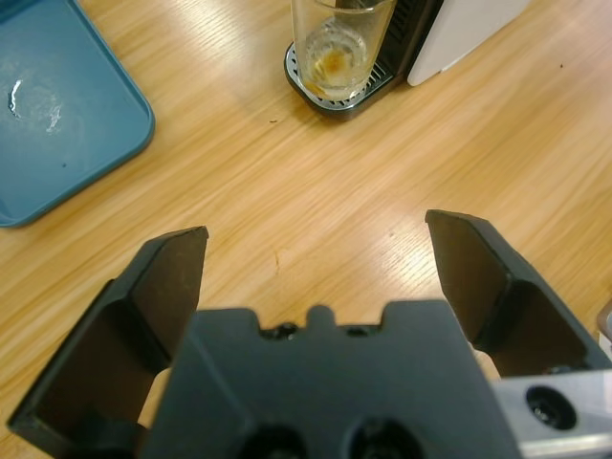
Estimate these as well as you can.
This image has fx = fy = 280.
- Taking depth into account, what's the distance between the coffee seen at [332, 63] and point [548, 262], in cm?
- 26 cm
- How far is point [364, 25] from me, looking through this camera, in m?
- 0.18 m
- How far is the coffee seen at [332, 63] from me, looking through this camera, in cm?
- 21 cm
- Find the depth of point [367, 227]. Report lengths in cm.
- 26 cm
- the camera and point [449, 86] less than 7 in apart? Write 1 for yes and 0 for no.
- 0
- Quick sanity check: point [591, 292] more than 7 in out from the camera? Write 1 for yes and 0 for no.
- 1
